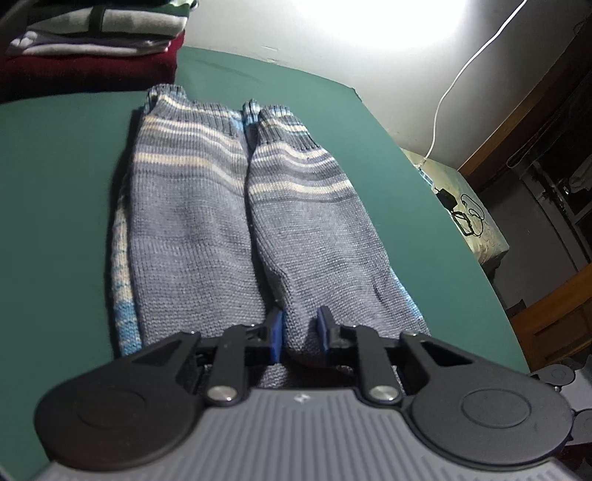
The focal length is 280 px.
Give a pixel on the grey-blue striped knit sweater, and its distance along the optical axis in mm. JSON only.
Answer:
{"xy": [207, 207], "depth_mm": 175}

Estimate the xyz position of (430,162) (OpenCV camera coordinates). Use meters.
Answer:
(0.505, -0.339, 1.003)

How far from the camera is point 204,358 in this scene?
3.30 inches

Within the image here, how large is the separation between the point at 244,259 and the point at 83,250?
0.372 feet

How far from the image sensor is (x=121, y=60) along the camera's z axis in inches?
8.46

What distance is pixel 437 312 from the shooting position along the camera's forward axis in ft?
0.875

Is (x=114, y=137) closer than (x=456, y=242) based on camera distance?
Yes

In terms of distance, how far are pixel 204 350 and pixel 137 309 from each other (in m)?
0.067

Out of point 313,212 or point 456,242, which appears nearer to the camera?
point 313,212

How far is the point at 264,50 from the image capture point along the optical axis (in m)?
0.480

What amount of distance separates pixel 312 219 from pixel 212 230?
0.087m

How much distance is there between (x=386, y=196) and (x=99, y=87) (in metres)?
0.398

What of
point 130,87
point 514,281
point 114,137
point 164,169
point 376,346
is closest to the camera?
point 376,346

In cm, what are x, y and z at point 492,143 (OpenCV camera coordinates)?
(93.8, -51.9, 108.4)

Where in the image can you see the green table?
[56, 222]

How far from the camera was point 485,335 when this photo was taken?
290mm

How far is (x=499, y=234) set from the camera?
3.306 ft

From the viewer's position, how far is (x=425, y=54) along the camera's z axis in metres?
0.596

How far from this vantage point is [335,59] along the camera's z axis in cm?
55.7
